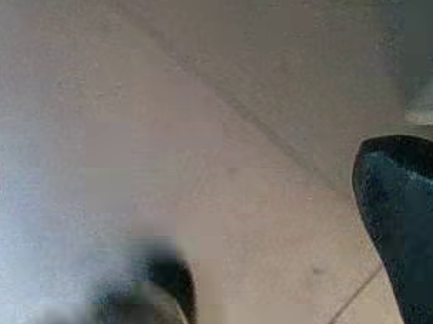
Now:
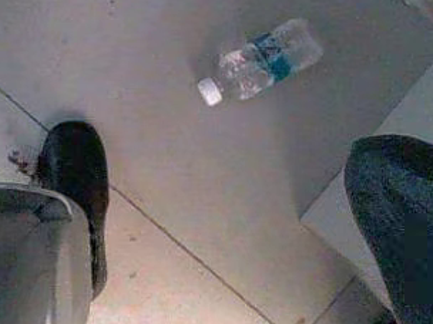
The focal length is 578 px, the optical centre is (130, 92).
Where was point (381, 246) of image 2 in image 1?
on the gripper
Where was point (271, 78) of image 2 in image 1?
out of view
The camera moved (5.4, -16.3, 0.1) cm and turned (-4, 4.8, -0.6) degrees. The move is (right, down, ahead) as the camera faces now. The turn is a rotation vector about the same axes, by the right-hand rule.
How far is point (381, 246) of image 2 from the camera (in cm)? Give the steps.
Same point in image 1: it moves with the camera, so can't triangulate
Estimated depth: about 8.9 cm
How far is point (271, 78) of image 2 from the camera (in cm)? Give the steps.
Same point in image 1: out of view, so can't triangulate
Estimated depth: about 62.6 cm
